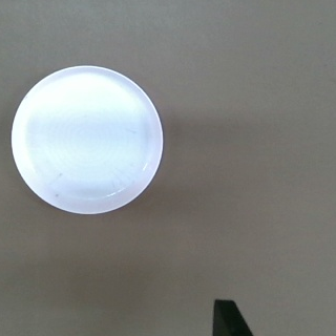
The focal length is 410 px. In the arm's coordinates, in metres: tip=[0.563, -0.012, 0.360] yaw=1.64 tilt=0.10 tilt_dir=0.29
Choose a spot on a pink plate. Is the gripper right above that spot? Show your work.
Pink plate: pixel (87, 156)
Going straight down, the gripper lands at: (106, 147)
Error right in the picture ≈ -0.024 m
Error up in the picture ≈ -0.011 m
Picture right, in the arm's axes = (cos(yaw), sin(yaw)) = (cos(1.64), sin(1.64)) = (-0.069, 0.998)
Picture up, in the arm's axes = (-sin(yaw), cos(yaw)) = (-0.998, -0.069)
Move = error right · picture right + error up · picture up = -0.024 · (-0.069, 0.998) + (-0.011) · (-0.998, -0.069) = (0.013, -0.023) m
Target = tip + move = (0.563, -0.012) + (0.013, -0.023) = (0.576, -0.035) m
Length of the move = √(0.013² + (-0.023)²) = 0.026 m
Lined up (within 0.02 m)? 0.026 ≥ 0.02, so no
